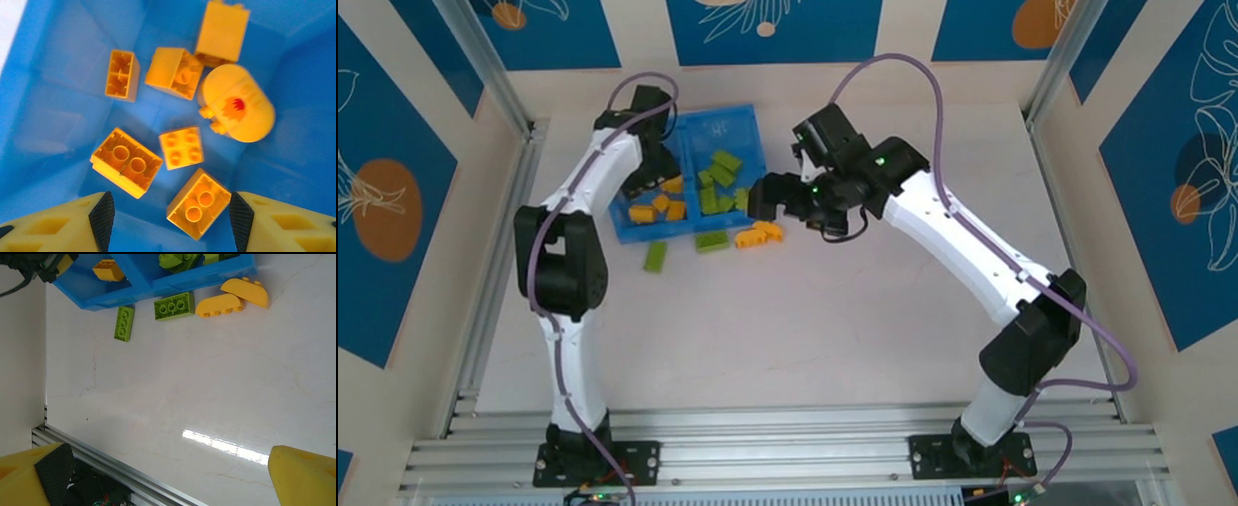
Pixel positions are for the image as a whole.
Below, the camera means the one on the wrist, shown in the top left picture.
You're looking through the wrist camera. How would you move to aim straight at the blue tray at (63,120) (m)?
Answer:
left by 0.06 m, up by 0.03 m
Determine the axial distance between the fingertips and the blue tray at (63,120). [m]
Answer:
0.03 m
